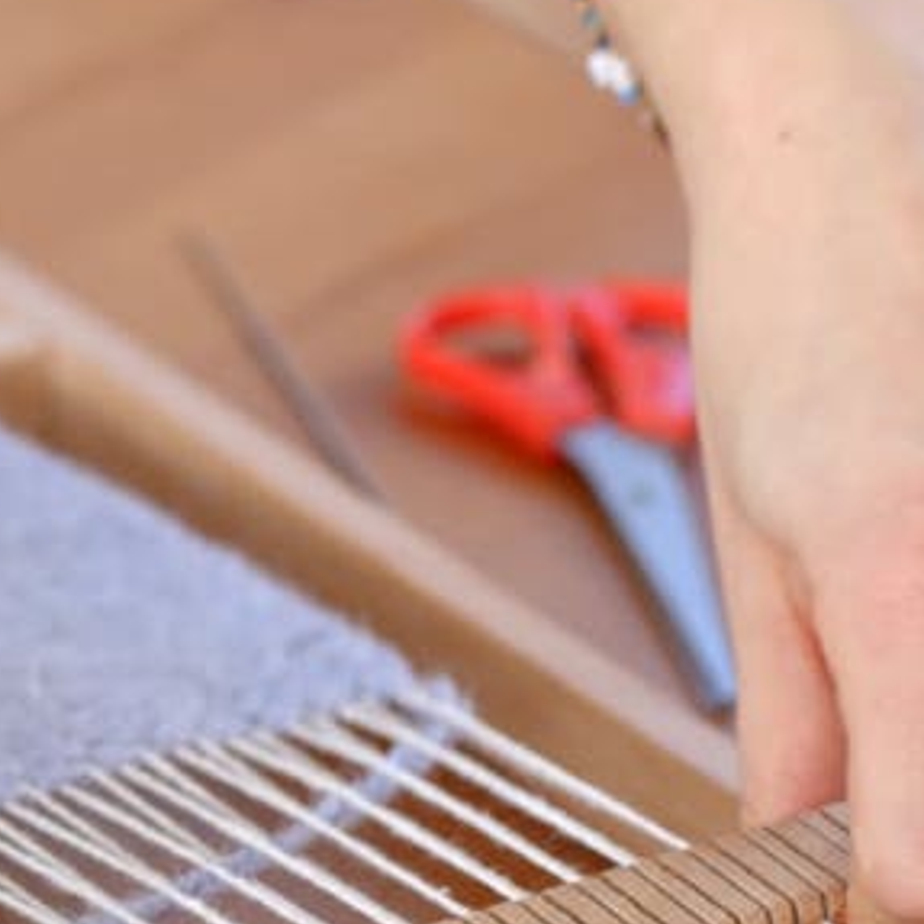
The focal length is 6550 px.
What's the camera's distance to the scissors at (594,423)?
A: 4.6ft B: 2.4ft
A
